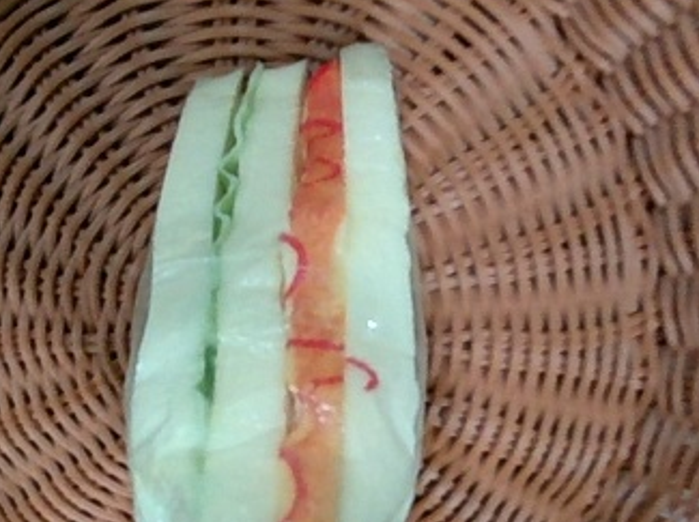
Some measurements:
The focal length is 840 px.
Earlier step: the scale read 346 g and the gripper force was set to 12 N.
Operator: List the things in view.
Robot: Sandwich, woven basket
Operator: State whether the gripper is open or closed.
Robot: Can't tell; no gripper is visible
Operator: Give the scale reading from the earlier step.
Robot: 346 g
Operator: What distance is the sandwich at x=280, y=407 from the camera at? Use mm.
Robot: ~136 millimetres
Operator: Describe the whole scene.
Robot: A wrapped sandwich lies in a brown woven basket. It has pale bread with a ruffled green layer and an orange-red layer between the slices, and thin red curved marks run along the orange-red part. The woven basket fills the rest of the view.
